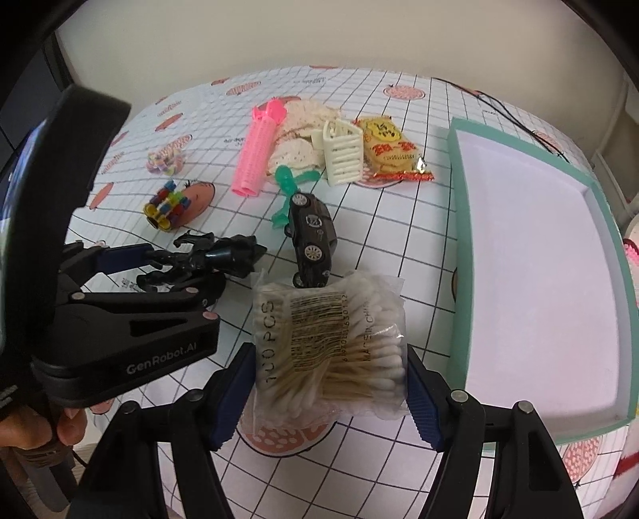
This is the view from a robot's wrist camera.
- distant one of point (122, 325), point (462, 147): point (462, 147)
- front-most of point (423, 260), point (277, 94): point (423, 260)
- point (288, 184) camera depth: 7.3 in
- point (450, 400) vs point (151, 213) nearer: point (450, 400)
